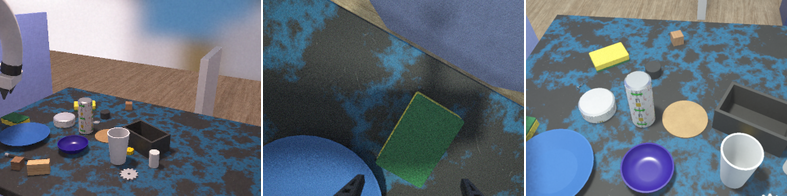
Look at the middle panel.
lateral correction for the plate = 14.5 cm to the left
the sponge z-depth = 19.5 cm
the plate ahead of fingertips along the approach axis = 8.5 cm
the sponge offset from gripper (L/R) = 0.5 cm to the right
